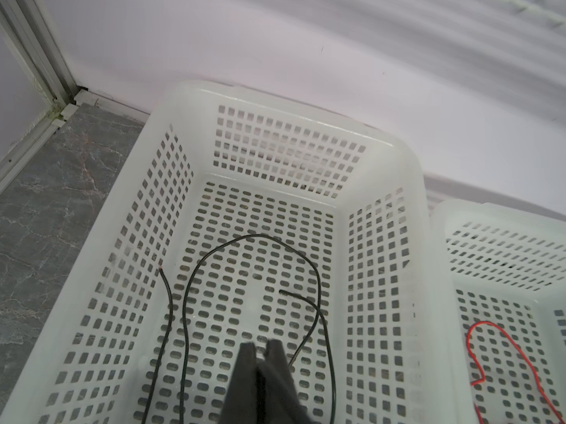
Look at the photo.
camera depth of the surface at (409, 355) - 212 millimetres
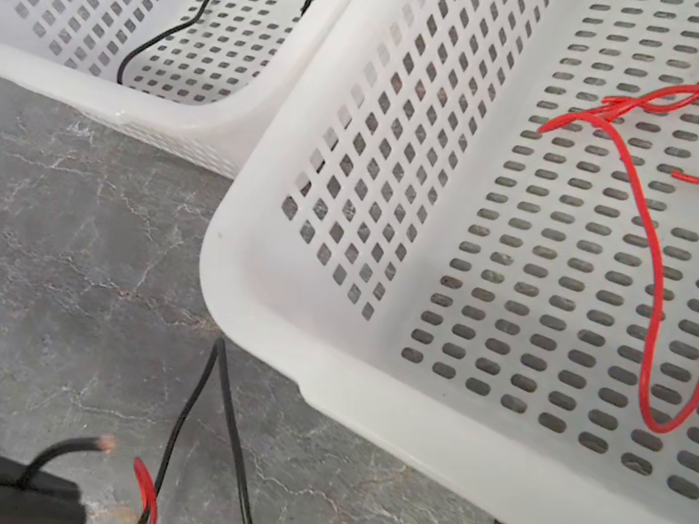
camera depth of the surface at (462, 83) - 293 millimetres
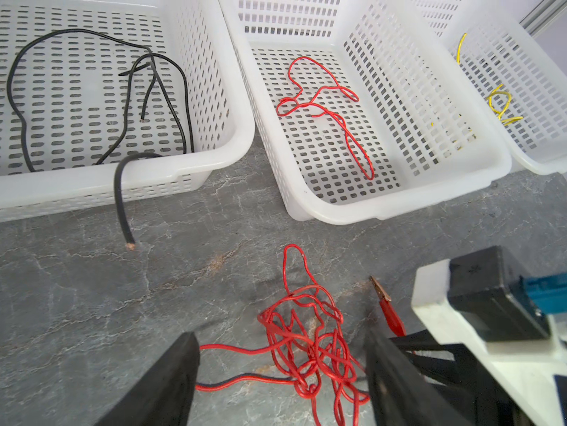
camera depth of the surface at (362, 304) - 266 millimetres
